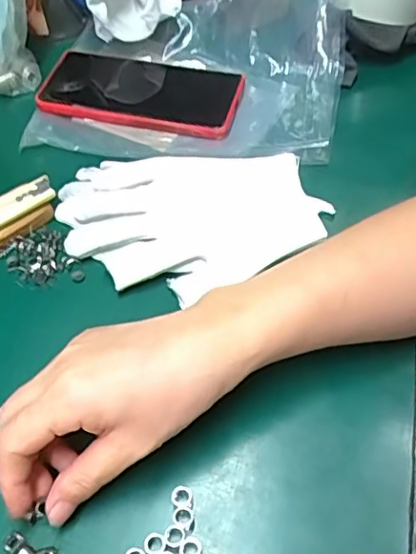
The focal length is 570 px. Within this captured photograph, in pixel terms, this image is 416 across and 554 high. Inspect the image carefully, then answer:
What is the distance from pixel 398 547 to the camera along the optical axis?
26.7 centimetres

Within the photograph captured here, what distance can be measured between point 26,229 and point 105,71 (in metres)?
0.213

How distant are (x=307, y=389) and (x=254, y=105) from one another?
0.267 meters

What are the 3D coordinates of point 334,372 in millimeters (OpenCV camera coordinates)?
(73, 55, 327)

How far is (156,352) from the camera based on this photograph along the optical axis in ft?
0.872

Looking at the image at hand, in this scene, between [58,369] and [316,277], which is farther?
[316,277]

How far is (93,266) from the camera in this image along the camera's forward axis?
1.261ft

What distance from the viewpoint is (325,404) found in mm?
318

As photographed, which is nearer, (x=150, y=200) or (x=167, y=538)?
(x=167, y=538)

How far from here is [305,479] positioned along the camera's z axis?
0.961 feet

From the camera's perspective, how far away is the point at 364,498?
285 millimetres

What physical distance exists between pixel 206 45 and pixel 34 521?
420 millimetres

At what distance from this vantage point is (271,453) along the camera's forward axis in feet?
0.988

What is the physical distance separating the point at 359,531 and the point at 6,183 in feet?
1.304

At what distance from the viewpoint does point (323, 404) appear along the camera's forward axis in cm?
31.8

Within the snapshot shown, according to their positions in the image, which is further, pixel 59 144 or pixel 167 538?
pixel 59 144

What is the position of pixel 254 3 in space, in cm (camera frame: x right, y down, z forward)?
(4.0, -23.8, 52.6)

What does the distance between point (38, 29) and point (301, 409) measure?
0.440m

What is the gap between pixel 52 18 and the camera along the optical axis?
0.584 meters

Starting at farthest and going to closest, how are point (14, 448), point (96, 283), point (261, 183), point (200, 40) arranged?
point (200, 40), point (261, 183), point (96, 283), point (14, 448)

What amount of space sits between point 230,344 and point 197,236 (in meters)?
0.132

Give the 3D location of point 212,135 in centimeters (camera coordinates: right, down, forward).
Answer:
(0.3, -11.1, 46.5)

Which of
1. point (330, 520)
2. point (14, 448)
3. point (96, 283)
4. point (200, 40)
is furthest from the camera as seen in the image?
point (200, 40)
